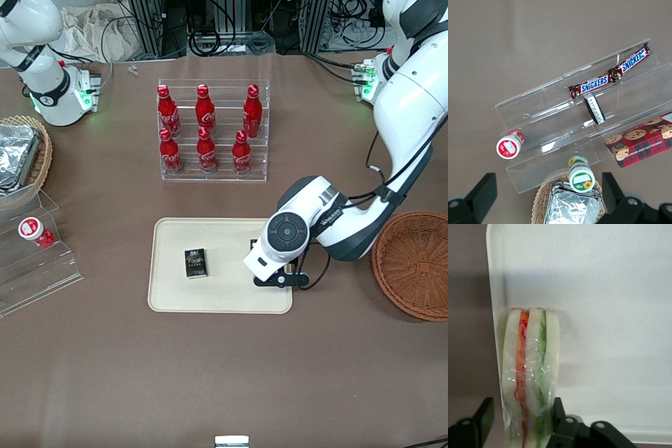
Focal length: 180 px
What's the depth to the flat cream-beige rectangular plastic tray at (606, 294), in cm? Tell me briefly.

Close to 17.9 centimetres.

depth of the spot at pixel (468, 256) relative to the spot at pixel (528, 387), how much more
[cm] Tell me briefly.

3.2 centimetres farther.

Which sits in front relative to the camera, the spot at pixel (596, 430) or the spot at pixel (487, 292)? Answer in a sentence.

The spot at pixel (596, 430) is nearer the lens.

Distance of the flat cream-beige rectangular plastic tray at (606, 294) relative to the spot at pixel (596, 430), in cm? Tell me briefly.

12.4 centimetres

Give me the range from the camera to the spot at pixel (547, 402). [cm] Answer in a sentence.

I'd estimate 13.5 centimetres.

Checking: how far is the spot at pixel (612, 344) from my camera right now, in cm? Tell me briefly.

19.9 centimetres from the camera.

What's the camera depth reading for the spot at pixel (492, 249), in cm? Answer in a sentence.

It's 16.0 centimetres away.

